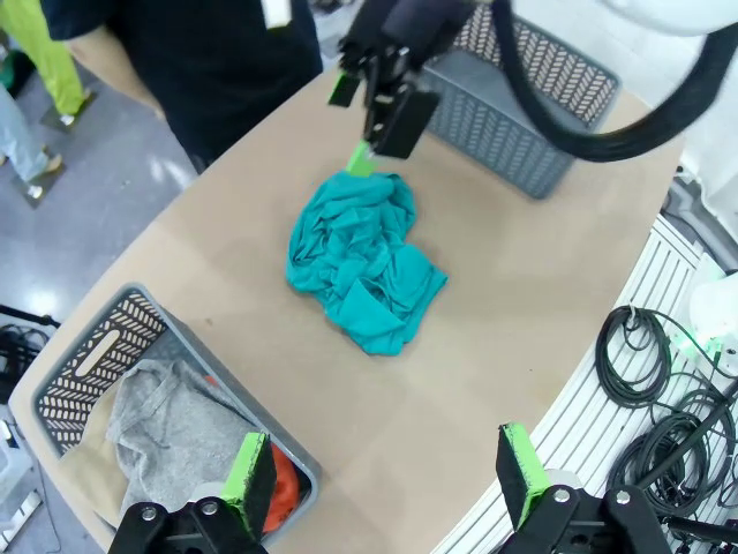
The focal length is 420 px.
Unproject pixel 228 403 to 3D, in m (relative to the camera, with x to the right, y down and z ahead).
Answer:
(-0.135, 0.124, 0.383)

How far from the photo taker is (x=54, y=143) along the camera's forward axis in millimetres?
1720

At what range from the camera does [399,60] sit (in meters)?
0.26

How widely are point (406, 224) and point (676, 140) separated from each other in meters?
0.59

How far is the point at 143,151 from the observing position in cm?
165.5

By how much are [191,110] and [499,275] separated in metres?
0.55

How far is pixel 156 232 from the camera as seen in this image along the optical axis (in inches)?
22.02

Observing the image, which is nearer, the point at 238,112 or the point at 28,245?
the point at 238,112

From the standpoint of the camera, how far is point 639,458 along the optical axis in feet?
1.80

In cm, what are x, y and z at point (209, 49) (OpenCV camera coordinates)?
(-23.3, -33.6, 52.6)

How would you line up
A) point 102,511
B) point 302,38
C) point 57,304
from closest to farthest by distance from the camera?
point 102,511 < point 302,38 < point 57,304

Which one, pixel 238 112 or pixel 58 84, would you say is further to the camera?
pixel 58 84

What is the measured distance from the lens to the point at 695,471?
1.802 feet

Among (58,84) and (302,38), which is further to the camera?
(58,84)

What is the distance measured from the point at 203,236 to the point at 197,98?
23.9 cm

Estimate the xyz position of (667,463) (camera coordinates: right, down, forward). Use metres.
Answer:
(0.505, 0.314, 0.523)

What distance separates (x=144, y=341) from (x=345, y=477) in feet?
0.99

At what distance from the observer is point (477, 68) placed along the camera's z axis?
0.65 metres

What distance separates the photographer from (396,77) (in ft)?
0.87

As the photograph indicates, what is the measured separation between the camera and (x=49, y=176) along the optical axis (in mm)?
1647

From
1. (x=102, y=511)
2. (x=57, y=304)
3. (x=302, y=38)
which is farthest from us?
(x=57, y=304)

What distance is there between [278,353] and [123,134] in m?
1.78

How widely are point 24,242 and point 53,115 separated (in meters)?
0.83
